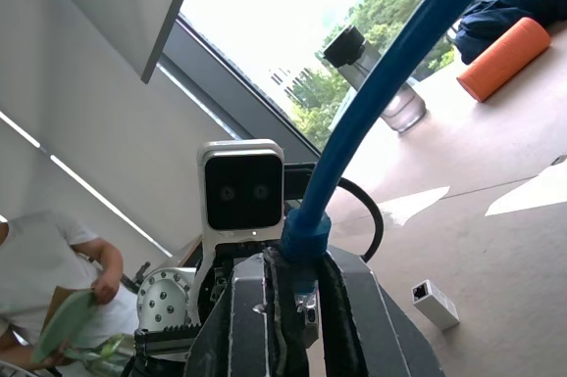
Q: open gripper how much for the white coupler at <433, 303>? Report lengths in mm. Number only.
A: 21
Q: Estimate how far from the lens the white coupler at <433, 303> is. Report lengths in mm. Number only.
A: 290
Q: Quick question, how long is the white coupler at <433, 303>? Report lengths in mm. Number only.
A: 39
